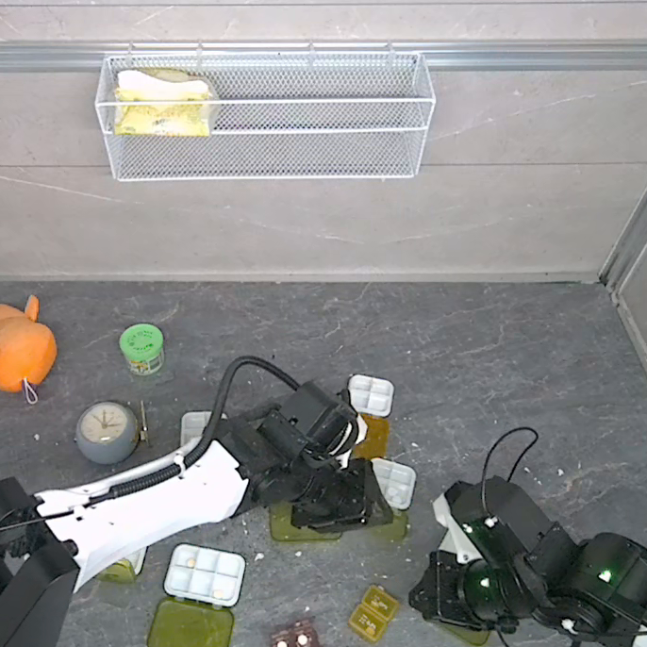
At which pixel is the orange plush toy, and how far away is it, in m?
(16, 349), 1.030 m
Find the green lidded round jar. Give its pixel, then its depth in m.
(141, 344), 1.076 m
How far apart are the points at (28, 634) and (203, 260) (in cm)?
86.0
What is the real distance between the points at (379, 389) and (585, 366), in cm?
34.8
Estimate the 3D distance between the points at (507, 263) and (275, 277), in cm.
42.1
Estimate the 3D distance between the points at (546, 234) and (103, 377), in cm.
79.7
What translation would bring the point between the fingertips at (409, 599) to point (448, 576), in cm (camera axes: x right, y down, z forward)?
1.9, -5.5, -8.6
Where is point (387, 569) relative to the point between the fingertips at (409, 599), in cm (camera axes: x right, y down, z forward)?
-0.1, 0.8, 12.5
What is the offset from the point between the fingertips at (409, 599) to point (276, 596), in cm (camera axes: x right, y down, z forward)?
-14.5, 3.8, 11.0
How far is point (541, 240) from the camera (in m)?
1.21
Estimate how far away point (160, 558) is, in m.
0.91
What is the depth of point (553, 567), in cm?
58.5
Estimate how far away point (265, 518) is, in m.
0.94
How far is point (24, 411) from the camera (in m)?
1.06
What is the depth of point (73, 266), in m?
1.25
